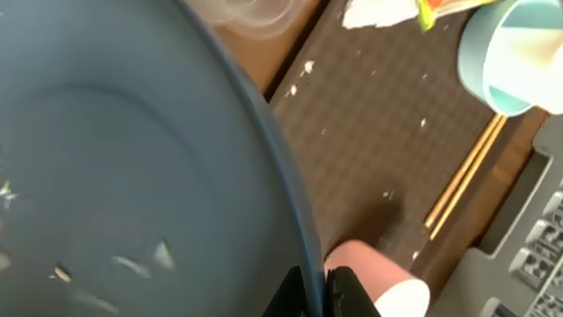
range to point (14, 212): 14.9 cm
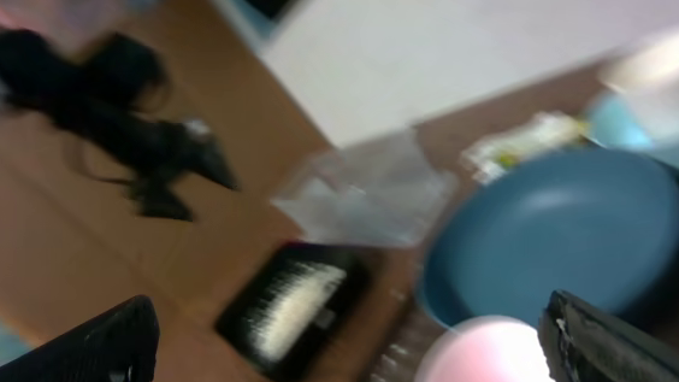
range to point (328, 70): 95.2 cm
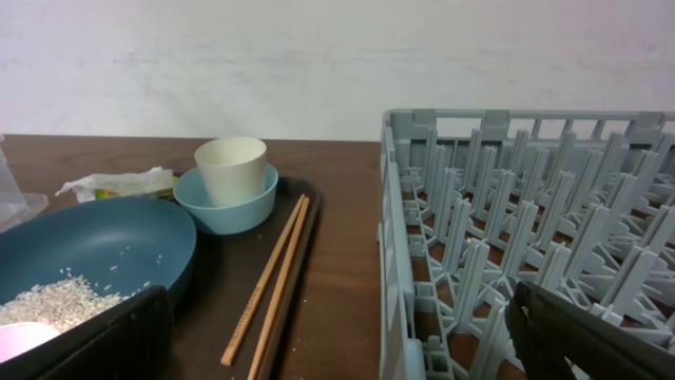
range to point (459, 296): 25.6 cm
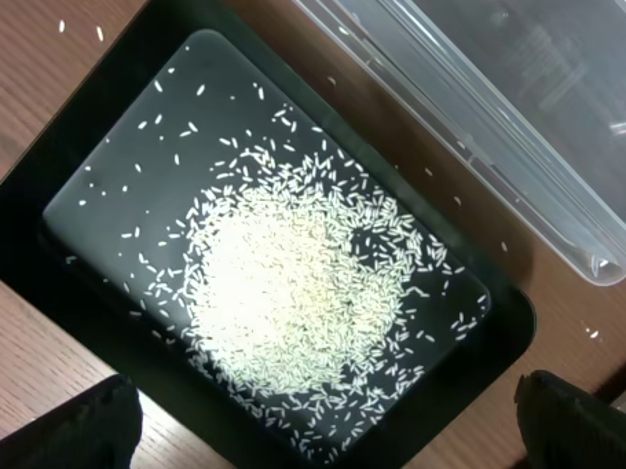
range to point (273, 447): 29.7 cm
